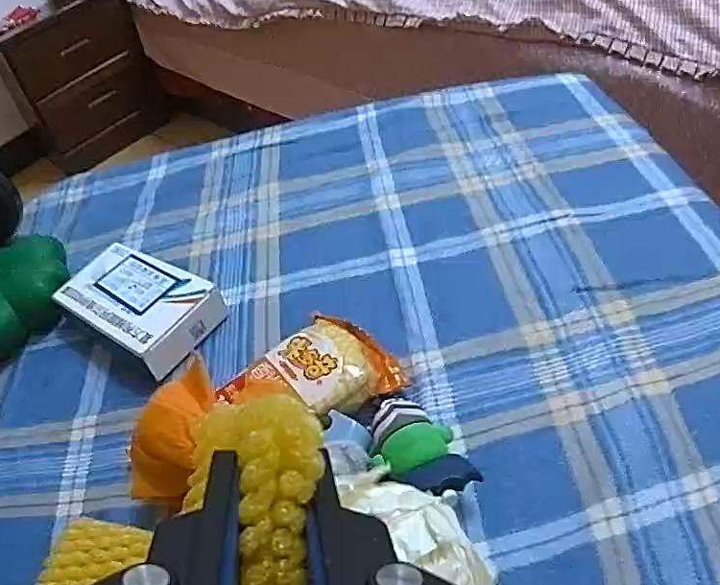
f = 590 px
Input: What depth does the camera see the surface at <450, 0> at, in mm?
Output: About 838 millimetres from the camera.
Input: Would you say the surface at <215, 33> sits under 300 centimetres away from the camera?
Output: Yes.
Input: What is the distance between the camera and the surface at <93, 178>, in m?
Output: It's about 0.404 metres away.
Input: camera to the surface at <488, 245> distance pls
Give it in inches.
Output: I'd estimate 11.0 inches.
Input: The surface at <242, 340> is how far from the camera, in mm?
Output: That's 262 millimetres.
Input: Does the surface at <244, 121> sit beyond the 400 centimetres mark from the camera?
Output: No.
